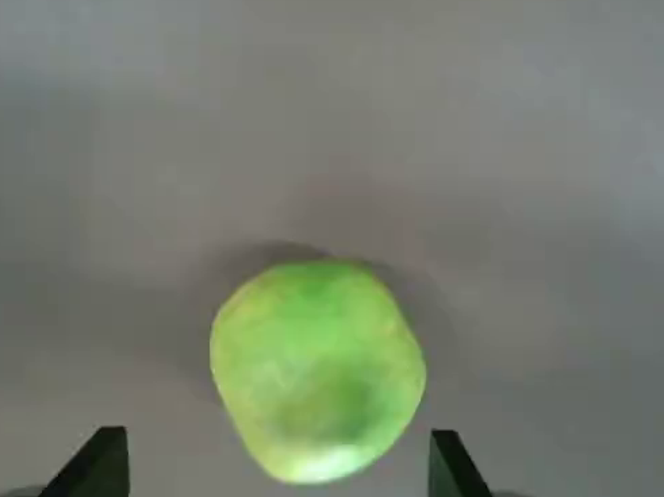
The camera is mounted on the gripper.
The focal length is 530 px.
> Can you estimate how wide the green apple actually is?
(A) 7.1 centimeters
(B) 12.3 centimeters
(A) 7.1 centimeters
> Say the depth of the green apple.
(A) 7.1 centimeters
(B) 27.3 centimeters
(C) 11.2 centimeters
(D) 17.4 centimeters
(D) 17.4 centimeters
